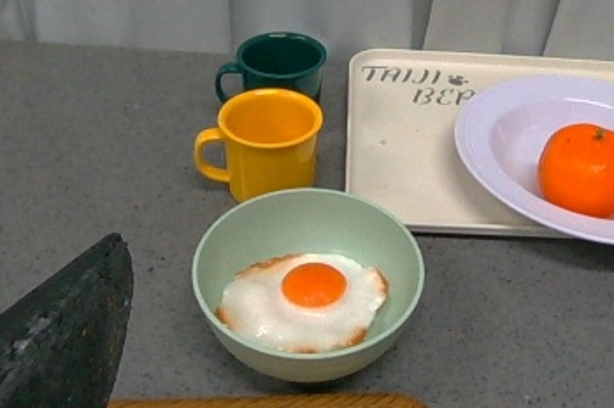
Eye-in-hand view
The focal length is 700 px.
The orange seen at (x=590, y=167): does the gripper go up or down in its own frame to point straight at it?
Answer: down
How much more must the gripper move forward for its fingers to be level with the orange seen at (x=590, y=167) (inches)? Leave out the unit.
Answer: 13.8
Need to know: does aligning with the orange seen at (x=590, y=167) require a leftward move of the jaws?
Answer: no
